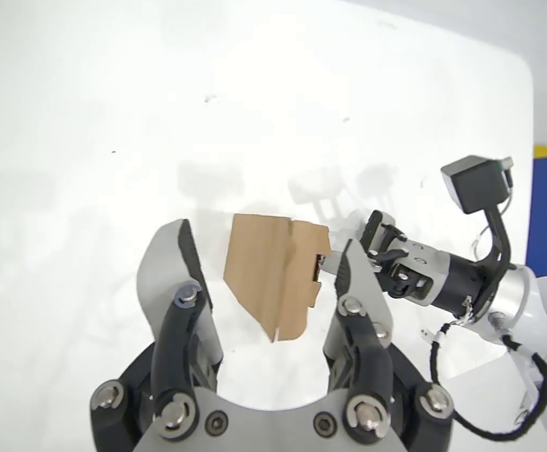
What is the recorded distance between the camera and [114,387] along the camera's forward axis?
0.230ft

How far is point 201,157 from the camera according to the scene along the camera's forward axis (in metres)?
0.283

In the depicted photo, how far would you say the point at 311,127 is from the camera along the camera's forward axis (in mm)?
327

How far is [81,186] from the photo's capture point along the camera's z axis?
0.243 m

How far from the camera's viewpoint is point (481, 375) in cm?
139.1

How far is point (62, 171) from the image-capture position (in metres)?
0.237

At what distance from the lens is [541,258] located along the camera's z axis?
28.95 inches

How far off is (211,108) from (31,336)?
0.295m

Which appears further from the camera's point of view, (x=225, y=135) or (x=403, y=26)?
(x=403, y=26)

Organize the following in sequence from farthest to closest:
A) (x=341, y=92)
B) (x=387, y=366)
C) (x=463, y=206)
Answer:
(x=341, y=92), (x=463, y=206), (x=387, y=366)

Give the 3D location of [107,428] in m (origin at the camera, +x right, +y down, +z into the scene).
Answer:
(-0.044, 0.054, 0.061)

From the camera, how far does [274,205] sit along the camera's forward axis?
0.316 m

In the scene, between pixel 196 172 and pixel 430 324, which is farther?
pixel 430 324

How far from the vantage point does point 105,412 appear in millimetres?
64

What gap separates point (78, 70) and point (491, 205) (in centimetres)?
37.4

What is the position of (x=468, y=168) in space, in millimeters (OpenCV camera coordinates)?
(144, -42, 190)

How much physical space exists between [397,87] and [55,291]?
1.579 feet

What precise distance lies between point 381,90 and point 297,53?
127 millimetres

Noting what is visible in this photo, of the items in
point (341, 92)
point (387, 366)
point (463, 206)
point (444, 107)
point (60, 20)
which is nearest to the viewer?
point (387, 366)

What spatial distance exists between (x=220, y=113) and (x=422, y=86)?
300 mm

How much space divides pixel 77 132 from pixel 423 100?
44.0 centimetres

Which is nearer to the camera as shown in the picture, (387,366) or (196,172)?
(387,366)

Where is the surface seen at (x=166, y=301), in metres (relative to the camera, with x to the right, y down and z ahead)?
(-0.037, 0.026, 0.087)
